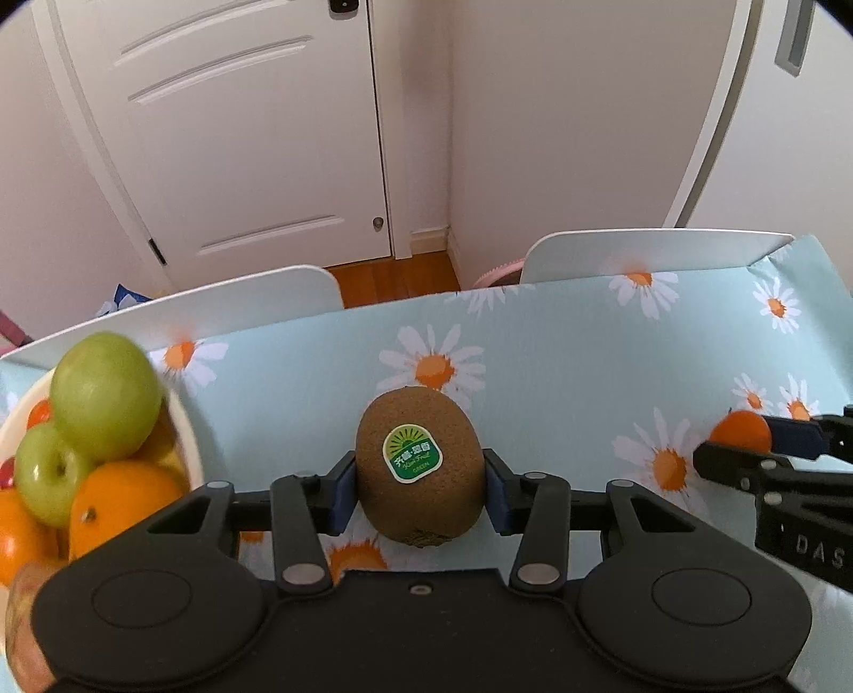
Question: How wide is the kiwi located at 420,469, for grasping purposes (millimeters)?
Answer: Close to 44 millimeters.

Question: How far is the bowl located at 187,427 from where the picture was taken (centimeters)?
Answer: The camera is 14.8 centimeters from the bowl located at 187,427.

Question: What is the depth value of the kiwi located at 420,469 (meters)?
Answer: Close to 0.125 meters.

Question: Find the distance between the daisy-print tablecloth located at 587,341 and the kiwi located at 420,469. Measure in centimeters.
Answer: It's about 13.2 centimeters.

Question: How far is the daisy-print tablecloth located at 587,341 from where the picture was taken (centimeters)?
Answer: Maybe 20.8 centimeters.

